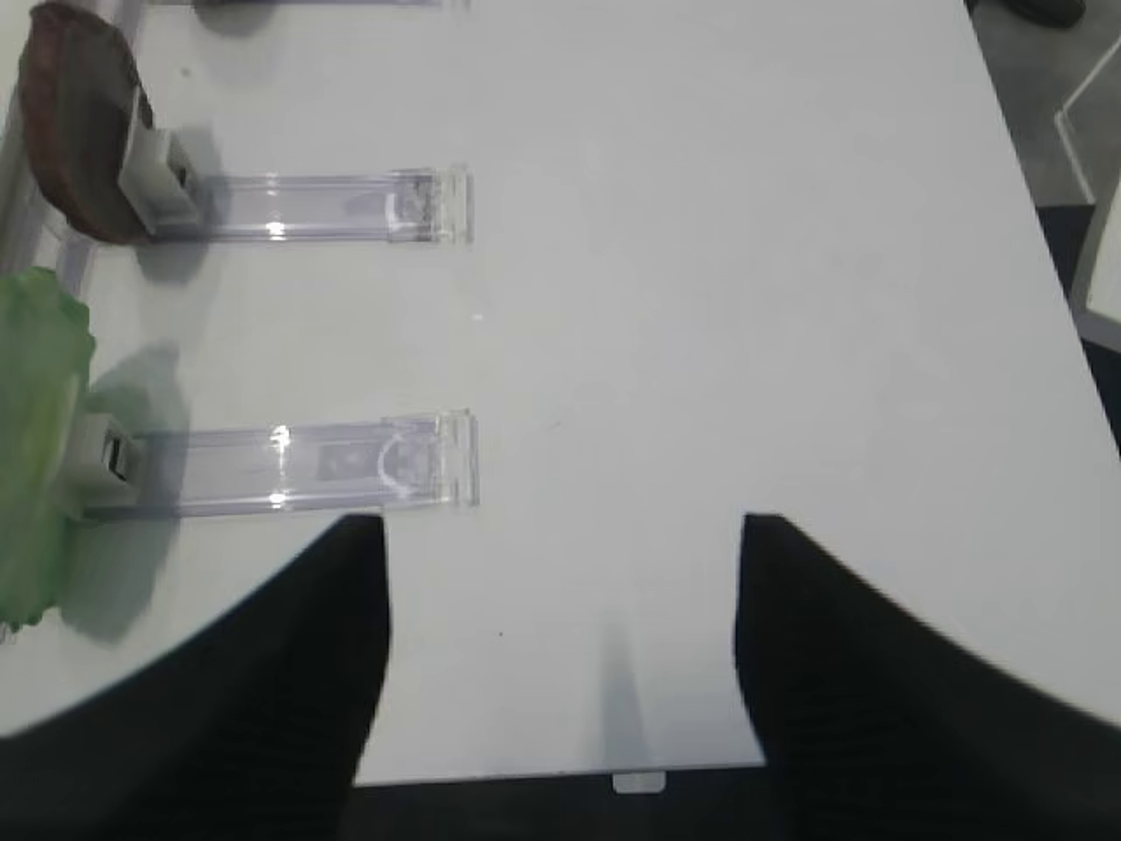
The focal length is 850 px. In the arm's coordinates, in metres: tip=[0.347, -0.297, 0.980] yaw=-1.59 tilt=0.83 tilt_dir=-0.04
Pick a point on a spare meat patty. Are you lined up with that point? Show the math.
Spare meat patty: pixel (81, 114)
Spot straight below the gripper: (544, 714)
Offset right in the image ≈ -0.173 m
Offset up in the image ≈ 0.200 m
Image right, in the arm's axes = (cos(yaw), sin(yaw)) = (cos(-1.59), sin(-1.59)) = (-0.019, -1.000)
Image up, in the arm's axes = (-sin(yaw), cos(yaw)) = (1.000, -0.019)
Move = offset right × image right + offset up × image up = -0.173 × (-0.019, -1.000) + 0.200 × (1.000, -0.019) = (0.203, 0.169) m
Goal = tip + move = (0.347, -0.297) + (0.203, 0.169) = (0.550, -0.128) m
Distance to move = √(0.203² + 0.169²) = 0.264 m
Lined up (within 0.02 m)? 0.264 ≥ 0.02, so no
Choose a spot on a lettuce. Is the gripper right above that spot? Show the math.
Lettuce: pixel (35, 438)
Spot straight below the gripper: (544, 714)
Offset right in the image ≈ -0.168 m
Offset up in the image ≈ 0.079 m
Image right, in the arm's axes = (cos(yaw), sin(yaw)) = (cos(-1.59), sin(-1.59)) = (-0.019, -1.000)
Image up, in the arm's axes = (-sin(yaw), cos(yaw)) = (1.000, -0.019)
Move = offset right × image right + offset up × image up = -0.168 × (-0.019, -1.000) + 0.079 × (1.000, -0.019) = (0.082, 0.166) m
Goal = tip + move = (0.347, -0.297) + (0.082, 0.166) = (0.429, -0.131) m
Distance to move = √(0.082² + 0.166²) = 0.185 m
Lined up (within 0.02 m)? 0.185 ≥ 0.02, so no
